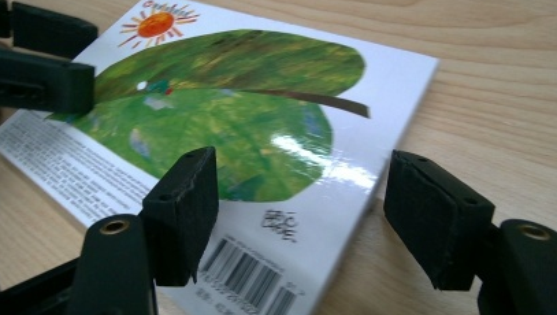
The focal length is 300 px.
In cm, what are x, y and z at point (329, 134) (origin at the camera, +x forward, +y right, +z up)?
(10.3, 1.7, 0.8)

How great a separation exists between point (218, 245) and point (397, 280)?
0.202ft

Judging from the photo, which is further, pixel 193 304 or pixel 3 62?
pixel 3 62

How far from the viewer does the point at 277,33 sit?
0.145 meters

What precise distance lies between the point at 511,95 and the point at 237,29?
0.131 metres

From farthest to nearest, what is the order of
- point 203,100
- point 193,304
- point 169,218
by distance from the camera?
point 203,100
point 193,304
point 169,218

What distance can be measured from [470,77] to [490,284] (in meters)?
0.105

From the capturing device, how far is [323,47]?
0.130m

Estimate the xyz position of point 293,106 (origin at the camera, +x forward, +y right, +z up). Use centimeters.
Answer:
(11.4, 0.6, 2.0)

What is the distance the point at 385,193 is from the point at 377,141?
0.018 metres

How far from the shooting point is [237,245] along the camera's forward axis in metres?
0.091

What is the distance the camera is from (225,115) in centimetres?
12.0

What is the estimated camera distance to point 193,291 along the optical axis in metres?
0.087

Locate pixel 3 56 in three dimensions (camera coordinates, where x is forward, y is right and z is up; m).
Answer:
(0.119, -0.110, 0.040)

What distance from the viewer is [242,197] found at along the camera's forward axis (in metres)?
0.097

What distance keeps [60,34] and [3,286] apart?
0.444ft

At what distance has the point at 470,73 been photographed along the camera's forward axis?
136mm

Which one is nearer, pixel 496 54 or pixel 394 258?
pixel 394 258

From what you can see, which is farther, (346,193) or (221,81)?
(221,81)

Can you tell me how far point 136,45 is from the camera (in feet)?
0.554

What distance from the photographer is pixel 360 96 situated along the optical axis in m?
0.109

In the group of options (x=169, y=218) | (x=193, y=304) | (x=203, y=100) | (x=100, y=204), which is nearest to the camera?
(x=169, y=218)

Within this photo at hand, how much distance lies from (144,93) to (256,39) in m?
0.061
